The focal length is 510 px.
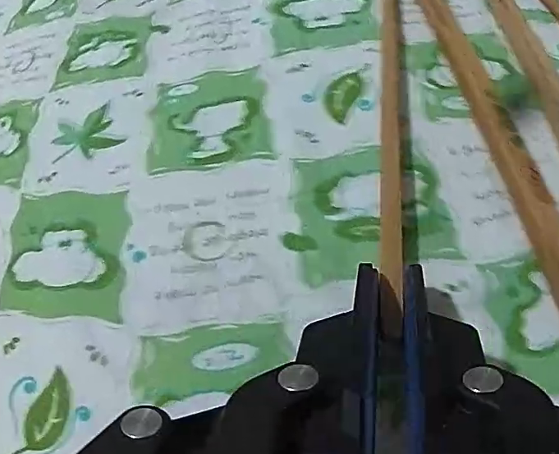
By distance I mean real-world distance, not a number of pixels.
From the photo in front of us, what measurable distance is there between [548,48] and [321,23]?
0.09m

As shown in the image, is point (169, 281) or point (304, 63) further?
point (304, 63)

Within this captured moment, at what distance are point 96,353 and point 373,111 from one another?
114 millimetres

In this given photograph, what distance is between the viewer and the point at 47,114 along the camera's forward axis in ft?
0.58

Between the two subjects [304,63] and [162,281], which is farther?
[304,63]

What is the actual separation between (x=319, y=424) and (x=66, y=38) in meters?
0.20

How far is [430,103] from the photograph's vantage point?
16.1cm

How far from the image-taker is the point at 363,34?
7.17 inches

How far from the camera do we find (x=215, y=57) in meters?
0.18

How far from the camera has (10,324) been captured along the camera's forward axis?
135 mm

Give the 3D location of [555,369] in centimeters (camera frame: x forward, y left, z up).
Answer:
(11.2, -6.8, -3.9)

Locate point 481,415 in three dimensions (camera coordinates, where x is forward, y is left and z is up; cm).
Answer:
(6.9, -2.9, -3.0)

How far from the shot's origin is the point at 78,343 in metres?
0.13

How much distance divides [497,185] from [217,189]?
0.280 feet

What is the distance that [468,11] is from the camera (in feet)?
0.61

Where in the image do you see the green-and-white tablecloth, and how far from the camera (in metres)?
[58, 121], 0.175 metres

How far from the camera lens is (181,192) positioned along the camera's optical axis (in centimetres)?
15.3
